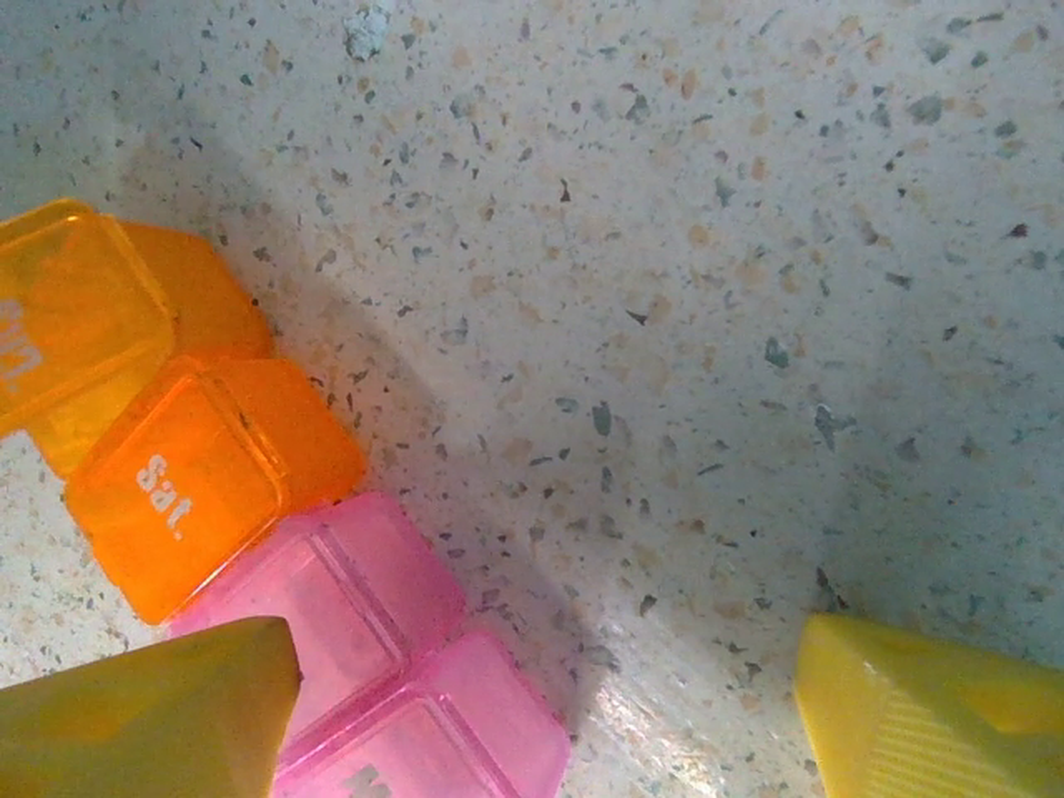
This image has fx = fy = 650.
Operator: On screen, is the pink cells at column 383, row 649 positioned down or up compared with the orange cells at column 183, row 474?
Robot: down
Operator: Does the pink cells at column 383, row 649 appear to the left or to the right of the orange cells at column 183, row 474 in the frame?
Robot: right
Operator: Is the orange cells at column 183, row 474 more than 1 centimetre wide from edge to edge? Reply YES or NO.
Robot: YES
